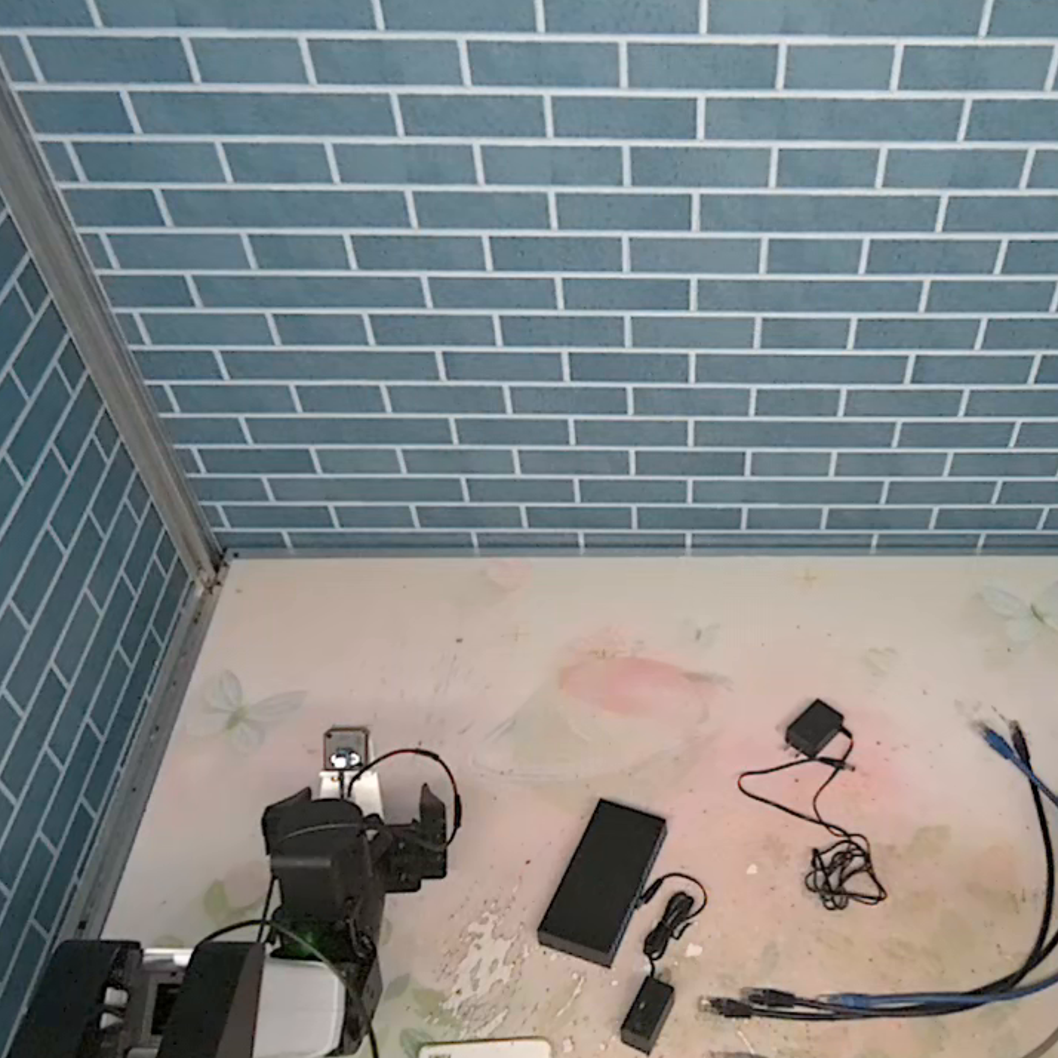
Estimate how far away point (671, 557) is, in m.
1.27
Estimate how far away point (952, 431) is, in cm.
115.0
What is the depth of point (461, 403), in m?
1.12
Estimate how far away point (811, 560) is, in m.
1.25
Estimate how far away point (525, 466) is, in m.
1.19
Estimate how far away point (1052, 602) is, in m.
1.22
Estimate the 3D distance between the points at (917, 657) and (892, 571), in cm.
13.1
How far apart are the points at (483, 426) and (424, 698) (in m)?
0.29
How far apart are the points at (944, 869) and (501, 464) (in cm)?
62.6
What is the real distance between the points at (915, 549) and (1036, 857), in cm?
42.6
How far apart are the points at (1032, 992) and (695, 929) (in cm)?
28.4
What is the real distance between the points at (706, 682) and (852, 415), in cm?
31.7
